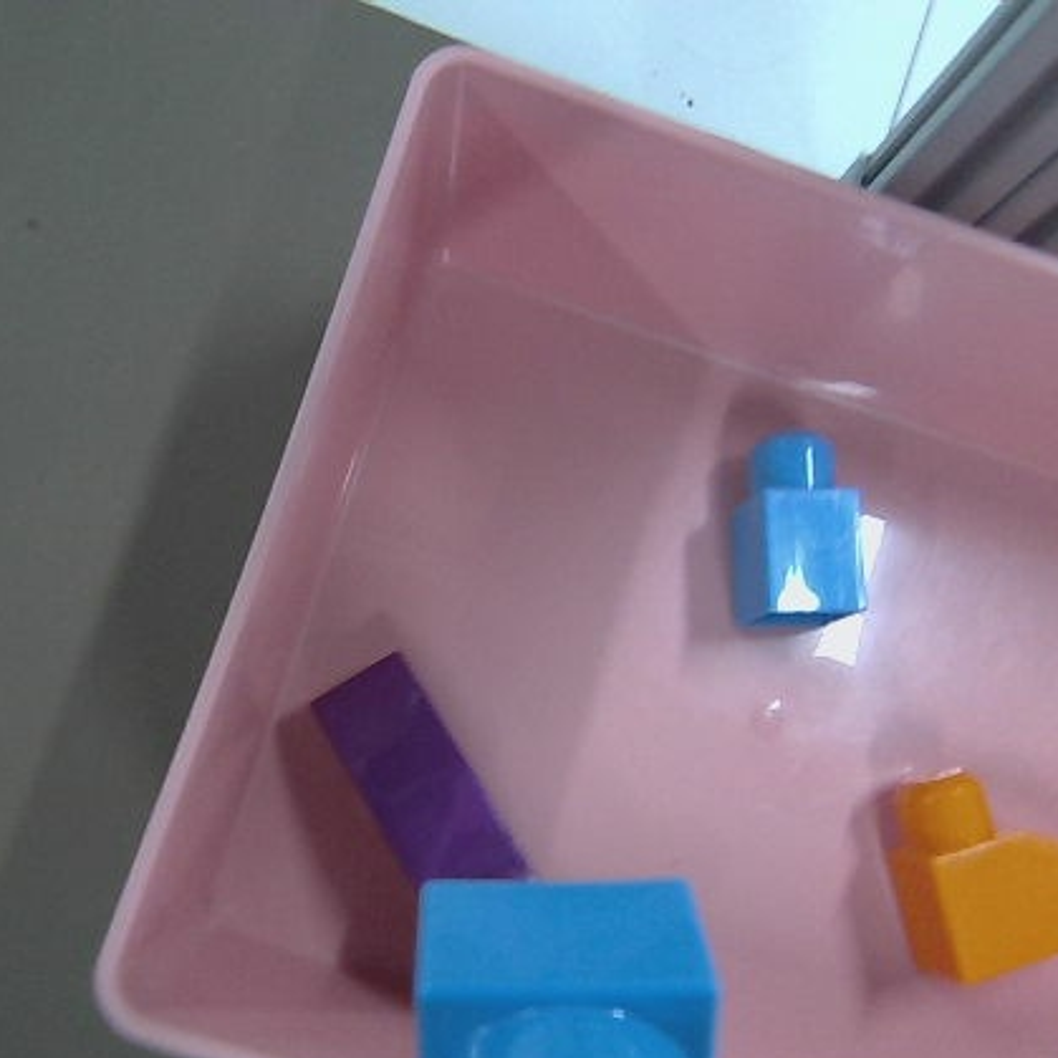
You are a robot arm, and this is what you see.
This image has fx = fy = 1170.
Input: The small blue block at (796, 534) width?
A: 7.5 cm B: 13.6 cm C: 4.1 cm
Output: C
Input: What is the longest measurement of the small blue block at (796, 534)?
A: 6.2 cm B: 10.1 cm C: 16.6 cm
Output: A
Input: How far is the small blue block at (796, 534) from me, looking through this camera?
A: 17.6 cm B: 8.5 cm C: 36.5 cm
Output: C
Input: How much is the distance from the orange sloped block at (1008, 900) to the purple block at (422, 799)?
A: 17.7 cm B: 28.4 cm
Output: A
